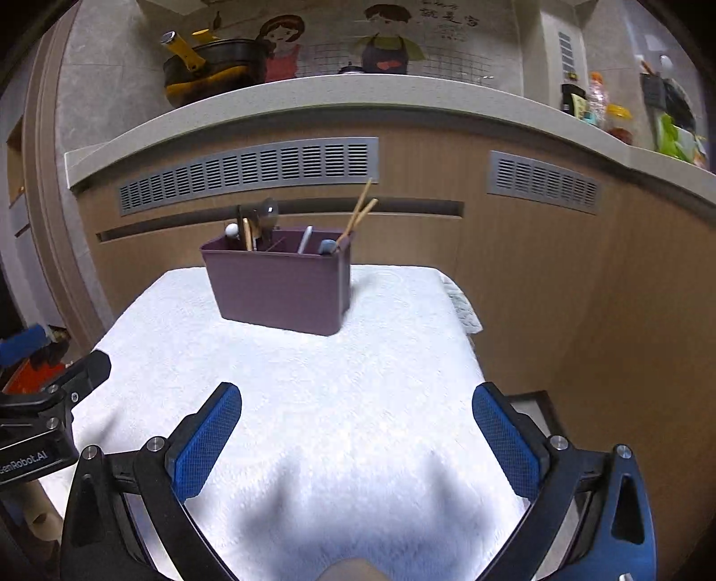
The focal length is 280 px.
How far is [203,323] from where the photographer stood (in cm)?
34.4

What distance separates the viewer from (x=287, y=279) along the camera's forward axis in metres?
0.295

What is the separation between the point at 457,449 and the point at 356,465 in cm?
8.5

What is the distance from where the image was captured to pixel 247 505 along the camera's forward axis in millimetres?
154

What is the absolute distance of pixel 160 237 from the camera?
48.1 centimetres

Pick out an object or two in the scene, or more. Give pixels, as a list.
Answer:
- chopsticks (361,199)

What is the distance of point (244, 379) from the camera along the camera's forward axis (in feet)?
0.873

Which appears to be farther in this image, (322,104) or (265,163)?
(265,163)

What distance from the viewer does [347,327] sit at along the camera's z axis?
1.128ft

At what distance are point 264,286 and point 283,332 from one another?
0.064 m

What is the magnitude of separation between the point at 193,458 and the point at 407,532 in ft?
0.528

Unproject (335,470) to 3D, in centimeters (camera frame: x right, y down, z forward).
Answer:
(-1.7, 13.1, 18.6)

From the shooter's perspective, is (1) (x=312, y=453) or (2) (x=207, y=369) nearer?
(1) (x=312, y=453)

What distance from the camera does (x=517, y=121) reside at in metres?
0.321

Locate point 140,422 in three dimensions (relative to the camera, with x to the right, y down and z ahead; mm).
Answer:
(-224, 124, 199)

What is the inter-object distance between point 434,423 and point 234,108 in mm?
513

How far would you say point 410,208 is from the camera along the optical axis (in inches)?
17.81

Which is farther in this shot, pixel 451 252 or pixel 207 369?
pixel 451 252
